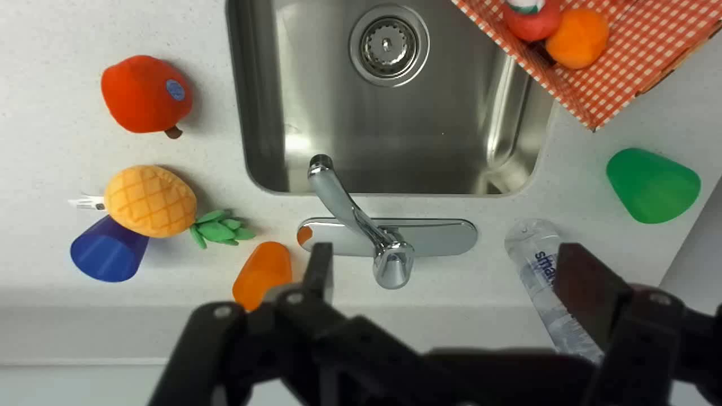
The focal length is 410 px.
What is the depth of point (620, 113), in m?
0.507
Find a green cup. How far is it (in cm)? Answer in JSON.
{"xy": [651, 186], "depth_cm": 47.6}
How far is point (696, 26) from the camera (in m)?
0.363
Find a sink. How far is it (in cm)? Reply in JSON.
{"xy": [440, 124], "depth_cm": 66.9}
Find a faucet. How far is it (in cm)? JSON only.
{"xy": [345, 202], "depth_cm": 40.6}
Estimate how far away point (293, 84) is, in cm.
62.2
